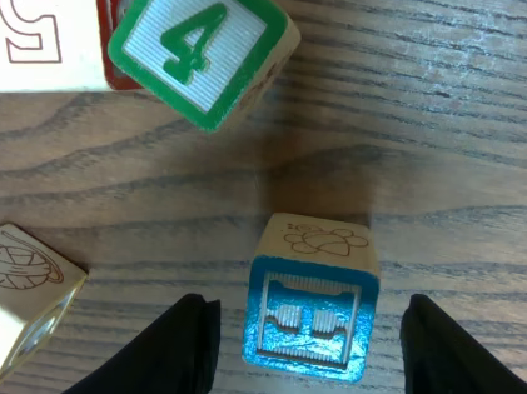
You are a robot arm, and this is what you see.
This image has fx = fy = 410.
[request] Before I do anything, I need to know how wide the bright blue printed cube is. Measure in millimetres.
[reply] approx. 29 millimetres
